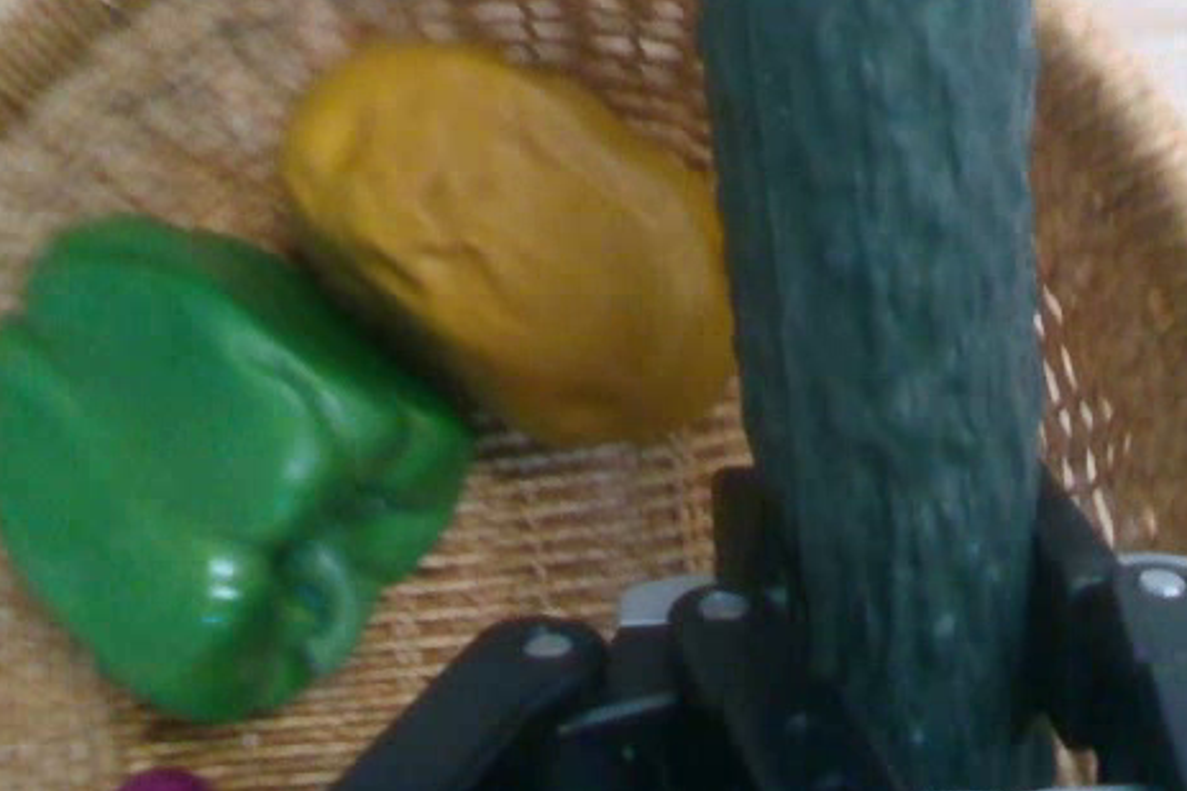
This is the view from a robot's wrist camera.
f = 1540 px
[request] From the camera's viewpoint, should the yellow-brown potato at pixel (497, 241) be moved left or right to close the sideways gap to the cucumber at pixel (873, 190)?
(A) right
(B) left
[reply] A
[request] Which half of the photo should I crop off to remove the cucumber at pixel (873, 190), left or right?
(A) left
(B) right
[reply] B
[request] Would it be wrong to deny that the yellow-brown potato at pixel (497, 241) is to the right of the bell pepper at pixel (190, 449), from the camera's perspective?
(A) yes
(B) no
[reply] A
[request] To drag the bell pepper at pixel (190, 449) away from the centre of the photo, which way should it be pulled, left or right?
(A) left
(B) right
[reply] A
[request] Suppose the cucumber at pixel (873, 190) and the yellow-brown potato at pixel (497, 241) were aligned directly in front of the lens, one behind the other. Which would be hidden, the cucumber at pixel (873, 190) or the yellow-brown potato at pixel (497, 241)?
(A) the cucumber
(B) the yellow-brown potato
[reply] B
